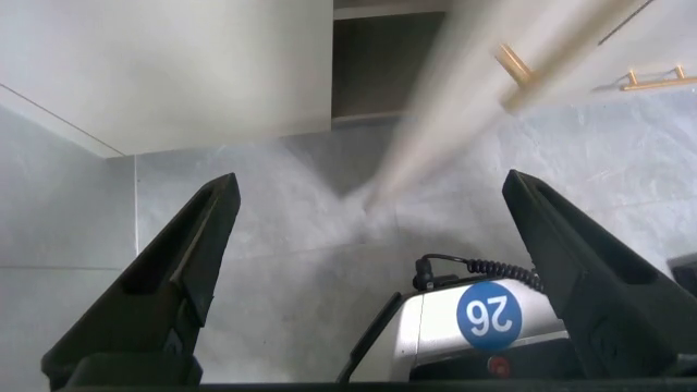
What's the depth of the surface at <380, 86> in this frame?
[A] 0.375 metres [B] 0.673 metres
B
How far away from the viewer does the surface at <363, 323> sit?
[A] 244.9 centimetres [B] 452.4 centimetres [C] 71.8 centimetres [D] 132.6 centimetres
C
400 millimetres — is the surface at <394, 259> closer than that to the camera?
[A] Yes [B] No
B
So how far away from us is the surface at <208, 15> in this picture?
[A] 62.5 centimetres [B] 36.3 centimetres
B
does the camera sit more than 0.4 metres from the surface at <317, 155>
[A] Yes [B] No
A
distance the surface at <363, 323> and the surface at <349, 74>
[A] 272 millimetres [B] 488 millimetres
B
